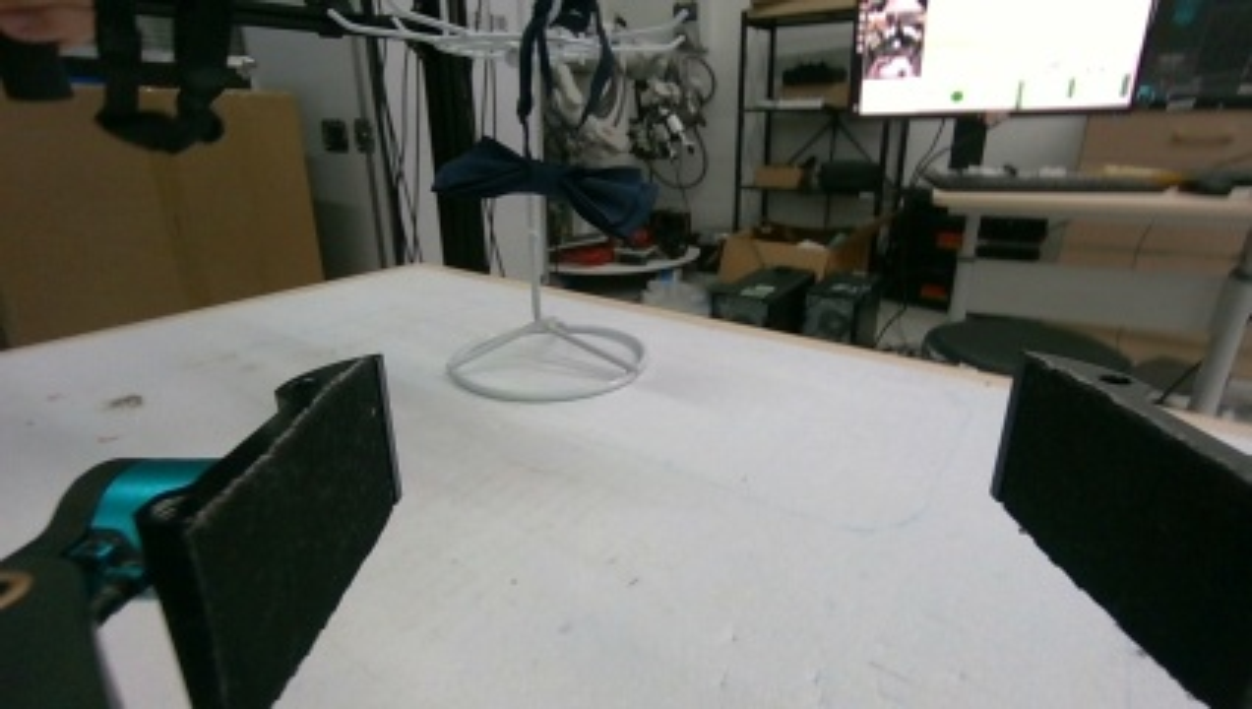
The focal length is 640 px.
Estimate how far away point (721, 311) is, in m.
1.72
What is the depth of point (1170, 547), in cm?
6.5
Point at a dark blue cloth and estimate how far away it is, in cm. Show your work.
Pixel: (609, 196)
Endpoints: (451, 160), (652, 208)
Apparent size = √((652 - 451)² + (208 - 160)²) = 207 px
Actual size ≈ 11.4 cm
Distance from the camera = focal length × actual size / apparent size = 640 × 11.4 / 207 = 35.2 cm
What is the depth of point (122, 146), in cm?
161.6
